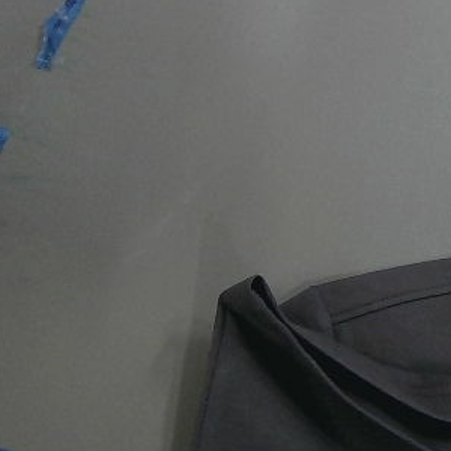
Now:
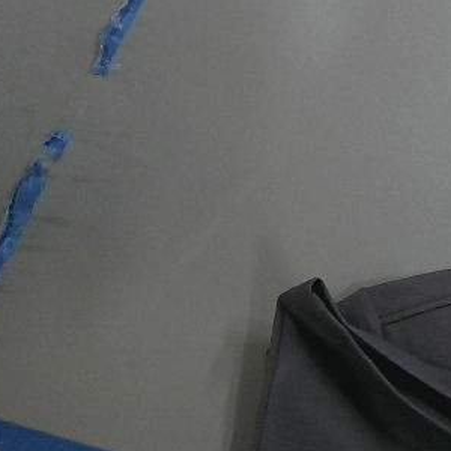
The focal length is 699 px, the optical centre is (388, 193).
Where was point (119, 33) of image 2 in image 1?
[64, 25]
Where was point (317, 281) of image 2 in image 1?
[257, 279]
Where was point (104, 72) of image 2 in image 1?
[47, 66]
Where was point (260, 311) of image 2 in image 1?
[205, 311]
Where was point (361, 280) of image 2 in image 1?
[313, 278]
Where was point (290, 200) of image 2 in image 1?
[240, 197]
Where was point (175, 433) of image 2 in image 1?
[113, 437]
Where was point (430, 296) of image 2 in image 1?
[385, 295]
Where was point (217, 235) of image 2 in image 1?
[161, 232]
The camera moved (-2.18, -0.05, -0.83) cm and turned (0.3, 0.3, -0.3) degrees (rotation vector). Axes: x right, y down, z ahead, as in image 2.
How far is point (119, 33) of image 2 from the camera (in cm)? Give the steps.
Match in image 1: (64, 25)
Lens distortion: small
With the camera's turn undone = (64, 25) rotated by (-0.3, -0.3, 0.3) degrees = (61, 27)
Disparity in x = 61 - 119 = -58 px
Pixels from centre = 61 - 388 = -327 px
Depth = (focal length × move right - pixels from centre × move ahead) / disparity = (699 × (-2.18) - (-327) × (-0.83)) / (-58) = (-1523.82 - 271.41) / (-58) = -1795.23 / (-58) = 31.0 cm
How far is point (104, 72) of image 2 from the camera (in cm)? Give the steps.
Match in image 1: (47, 66)
Lens distortion: small
With the camera's turn undone = (47, 66) rotated by (-0.3, -0.3, 0.3) degrees = (43, 68)
Disparity in x = 43 - 104 = -61 px
Pixels from centre = 43 - 388 = -345 px
Depth = (focal length × move right - pixels from centre × move ahead) / disparity = (699 × (-2.18) - (-345) × (-0.83)) / (-61) = (-1523.82 - 286.35) / (-61) = -1810.17 / (-61) = 29.7 cm
